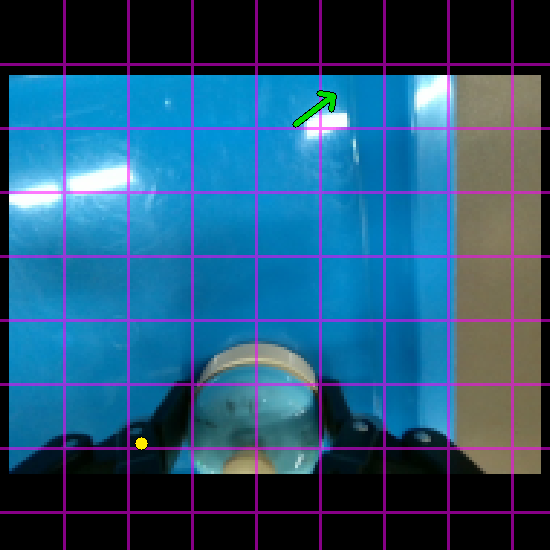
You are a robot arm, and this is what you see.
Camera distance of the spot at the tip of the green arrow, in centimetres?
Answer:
11.9
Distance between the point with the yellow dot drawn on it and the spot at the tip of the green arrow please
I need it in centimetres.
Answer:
13.9
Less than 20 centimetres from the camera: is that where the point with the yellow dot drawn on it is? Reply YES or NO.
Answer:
YES
